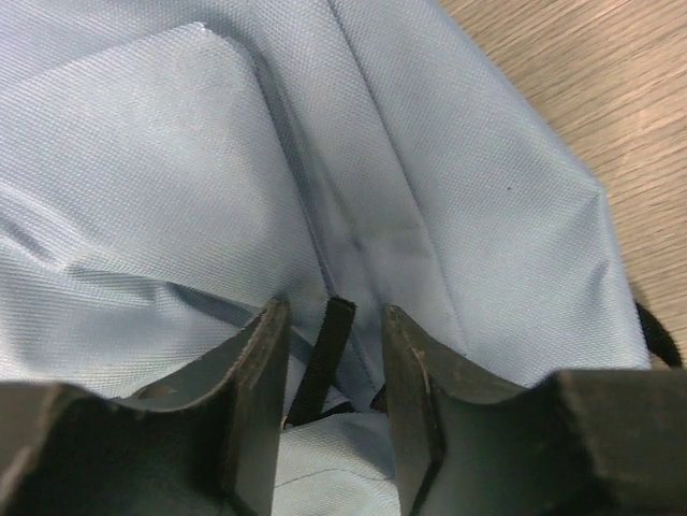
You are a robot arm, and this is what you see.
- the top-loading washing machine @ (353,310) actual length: Not visible
- approx. length of the black strap @ (325,349): 42 mm
